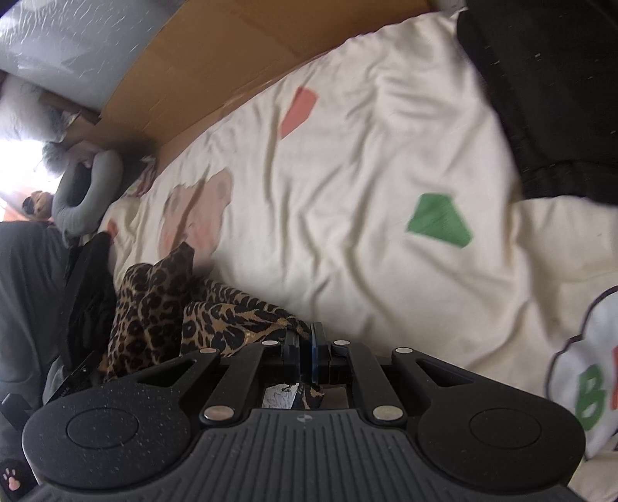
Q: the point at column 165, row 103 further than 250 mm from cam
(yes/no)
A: yes
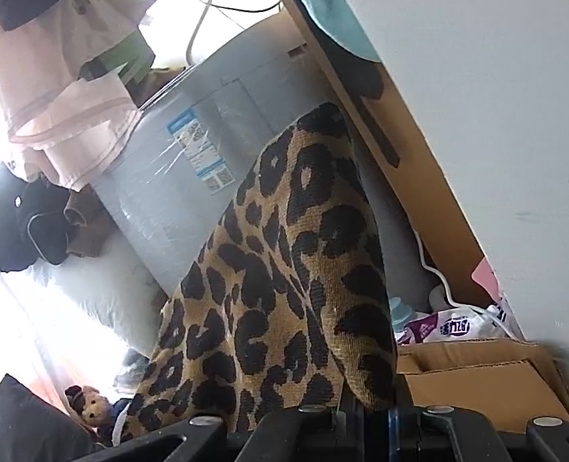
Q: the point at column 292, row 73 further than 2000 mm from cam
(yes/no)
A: no
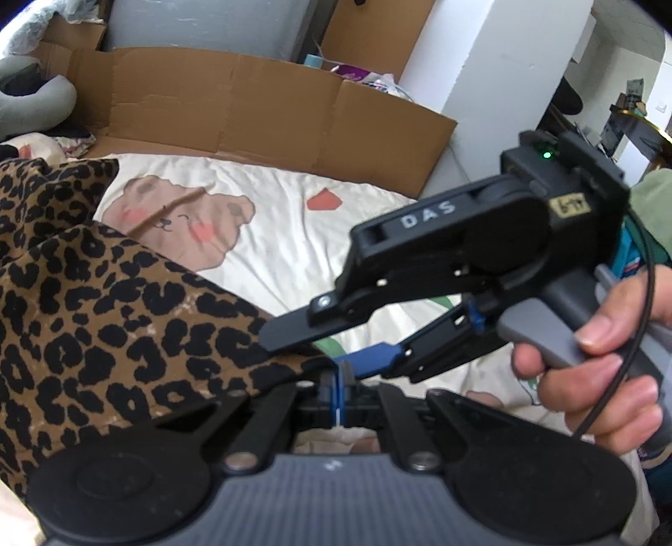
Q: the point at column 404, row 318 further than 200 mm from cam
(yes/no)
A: yes
